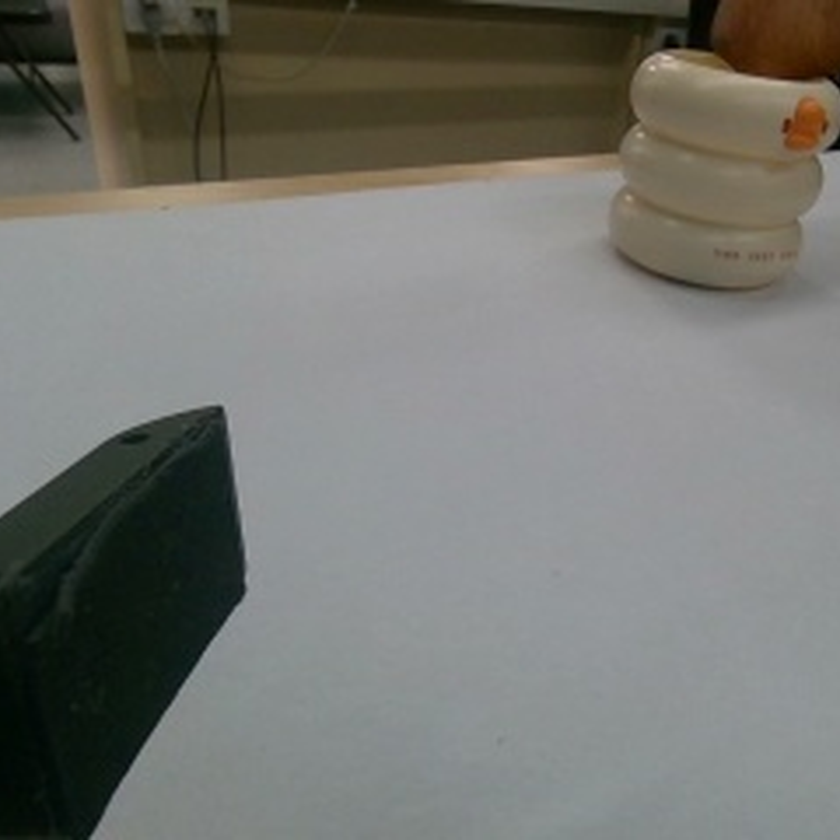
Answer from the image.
Width-wise, the cup near x=726, y=169 comes in at 9.9 centimeters.
The z-distance from the camera to the cup near x=726, y=169 is 35.2 centimeters.
